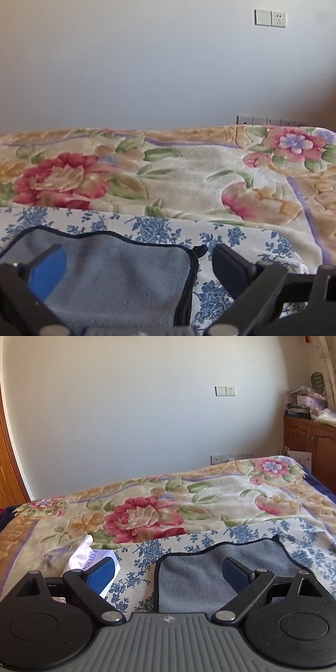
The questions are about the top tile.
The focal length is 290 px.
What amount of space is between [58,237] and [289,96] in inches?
57.35

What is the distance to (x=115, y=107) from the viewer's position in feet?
5.41

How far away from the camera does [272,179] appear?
25.05 inches

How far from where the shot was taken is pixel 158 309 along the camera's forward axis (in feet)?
0.96

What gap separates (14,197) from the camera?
591mm

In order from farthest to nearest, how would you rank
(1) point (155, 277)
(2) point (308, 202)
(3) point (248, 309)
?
(2) point (308, 202)
(1) point (155, 277)
(3) point (248, 309)

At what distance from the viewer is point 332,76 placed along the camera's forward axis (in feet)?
4.54

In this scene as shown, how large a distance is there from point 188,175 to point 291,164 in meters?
0.28

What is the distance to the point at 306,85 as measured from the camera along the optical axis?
56.62 inches

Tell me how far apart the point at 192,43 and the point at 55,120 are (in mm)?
972

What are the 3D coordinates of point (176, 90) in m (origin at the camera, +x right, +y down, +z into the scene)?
(0.053, -0.432, 1.562)

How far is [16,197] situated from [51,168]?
15.3cm

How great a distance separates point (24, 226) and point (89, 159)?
1.044 feet

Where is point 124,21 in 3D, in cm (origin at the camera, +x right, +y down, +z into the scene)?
(-22.4, -80.4, 141.5)

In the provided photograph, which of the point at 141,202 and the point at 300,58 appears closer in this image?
the point at 141,202

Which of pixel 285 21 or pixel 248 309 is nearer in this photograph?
pixel 248 309

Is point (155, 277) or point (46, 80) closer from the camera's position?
point (155, 277)

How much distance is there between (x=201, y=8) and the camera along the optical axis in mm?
1337

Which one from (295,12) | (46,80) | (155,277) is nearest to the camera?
(155,277)

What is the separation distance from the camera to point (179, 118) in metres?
1.63

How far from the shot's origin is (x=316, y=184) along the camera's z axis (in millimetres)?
611

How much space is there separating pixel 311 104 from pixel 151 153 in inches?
46.13

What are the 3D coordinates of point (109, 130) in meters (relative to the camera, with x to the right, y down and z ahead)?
(-0.185, -0.119, 0.900)
